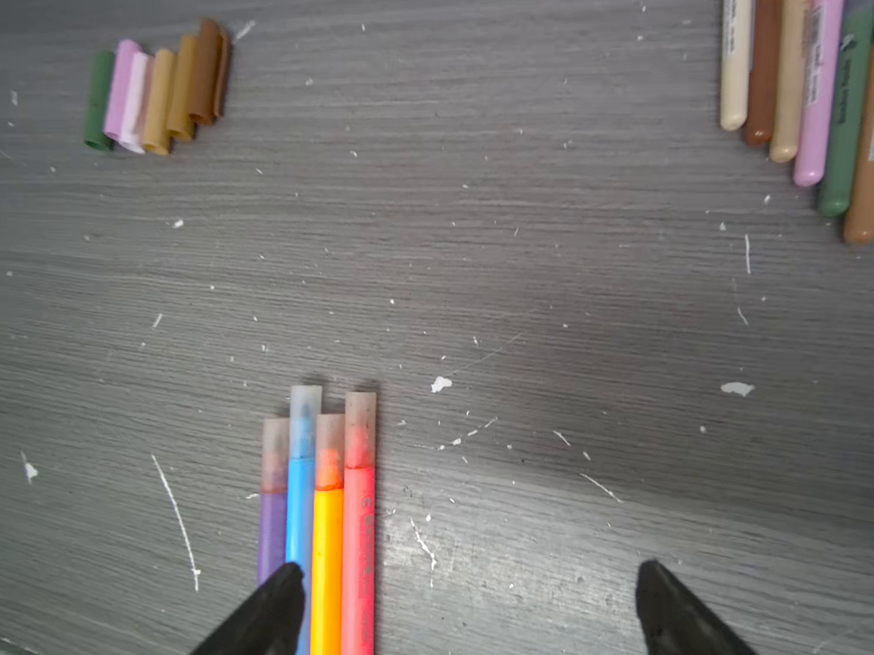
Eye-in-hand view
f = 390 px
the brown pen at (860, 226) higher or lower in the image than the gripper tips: Higher.
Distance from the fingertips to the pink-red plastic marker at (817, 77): 223 millimeters.
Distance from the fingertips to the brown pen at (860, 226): 196 millimeters.
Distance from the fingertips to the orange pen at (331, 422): 134 millimeters.
